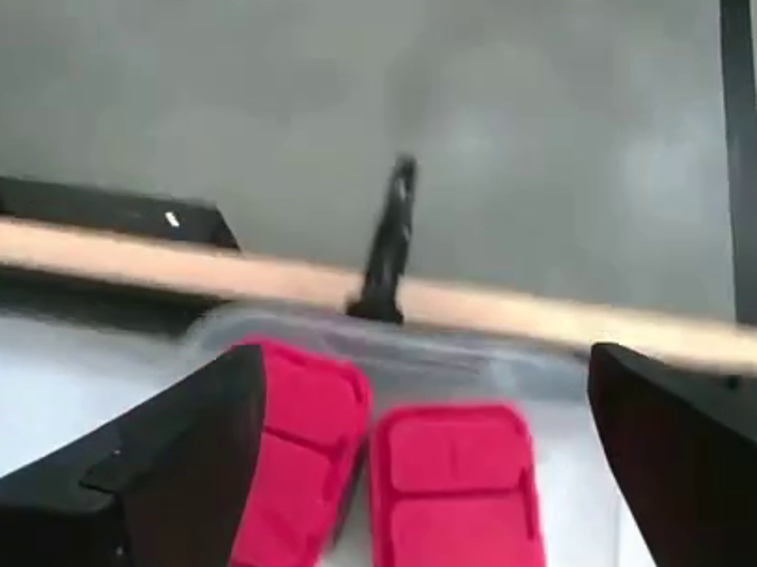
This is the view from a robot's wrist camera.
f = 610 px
axial distance tip to the red lid @ (454,506)	0.04 metres
TCP vertical move in camera frame for the red lid @ (454,506)	down
left or right the red lid @ (454,506)	right
